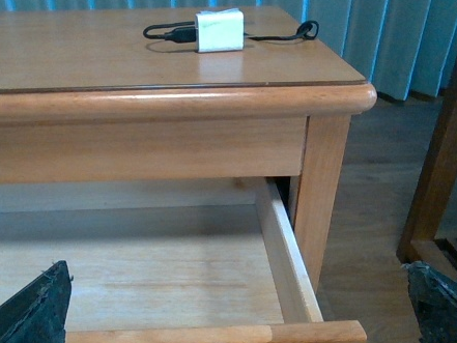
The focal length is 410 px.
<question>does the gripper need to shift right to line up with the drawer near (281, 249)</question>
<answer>Yes.</answer>
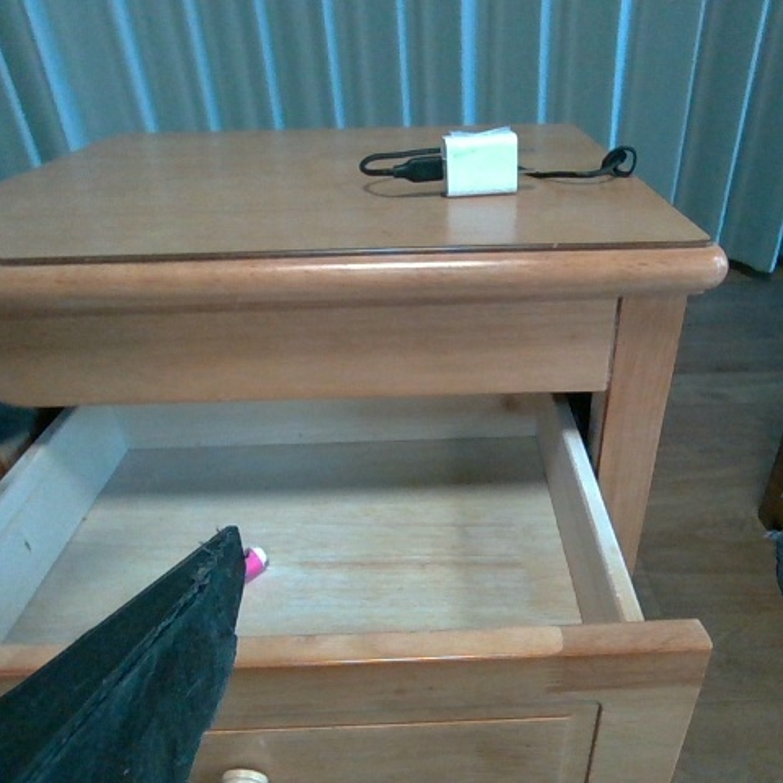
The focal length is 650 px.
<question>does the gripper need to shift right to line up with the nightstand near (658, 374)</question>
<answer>Yes.</answer>
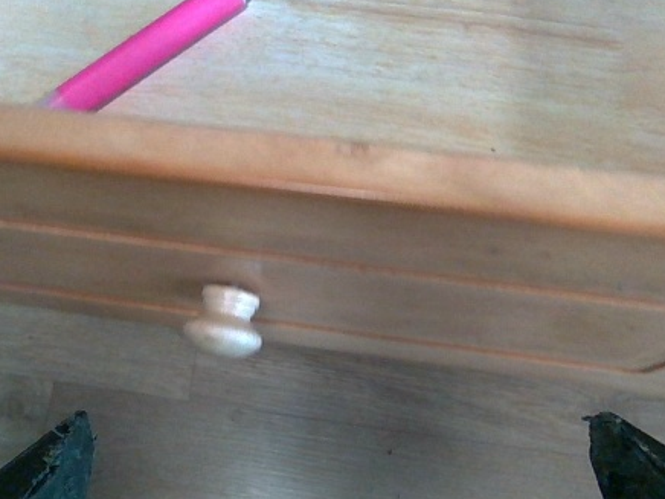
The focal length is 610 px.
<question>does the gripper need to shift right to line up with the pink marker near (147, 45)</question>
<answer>No.</answer>
